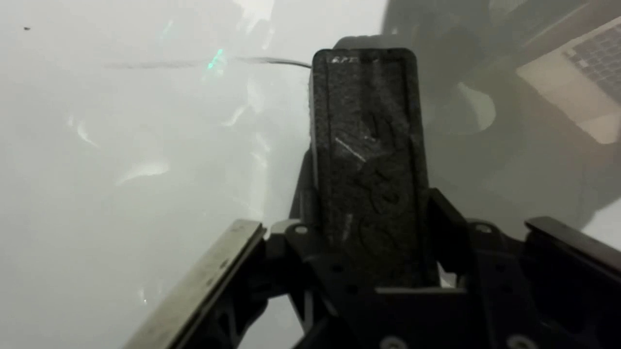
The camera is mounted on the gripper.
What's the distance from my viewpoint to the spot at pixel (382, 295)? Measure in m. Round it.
The spot at pixel (382, 295) sits about 0.10 meters away.
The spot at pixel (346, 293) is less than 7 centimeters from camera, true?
No
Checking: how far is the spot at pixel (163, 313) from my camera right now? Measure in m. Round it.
Close to 0.09 meters.
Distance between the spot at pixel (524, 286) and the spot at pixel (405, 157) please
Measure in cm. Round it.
Looks like 8 centimeters.
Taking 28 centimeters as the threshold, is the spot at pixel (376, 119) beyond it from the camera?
No
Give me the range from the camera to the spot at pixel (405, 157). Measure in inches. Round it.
The spot at pixel (405, 157) sits about 6 inches away.
